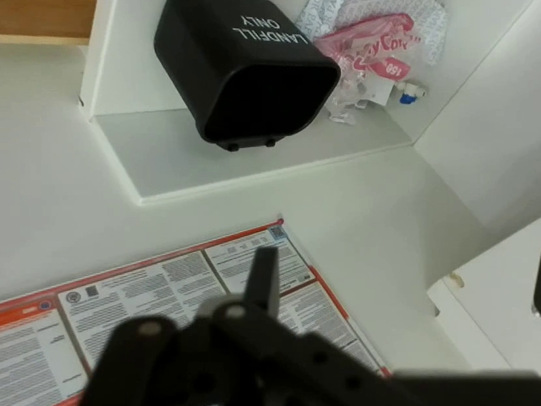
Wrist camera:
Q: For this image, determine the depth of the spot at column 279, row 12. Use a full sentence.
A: The spot at column 279, row 12 is at a depth of 66.6 centimeters.
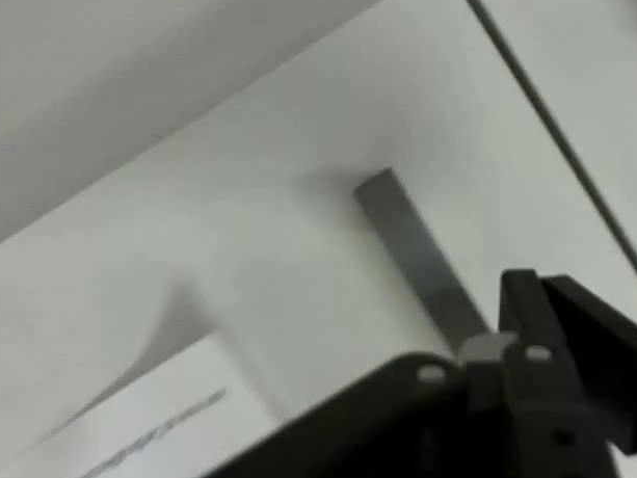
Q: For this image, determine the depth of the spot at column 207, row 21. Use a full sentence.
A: The spot at column 207, row 21 is at a depth of 53.6 centimeters.
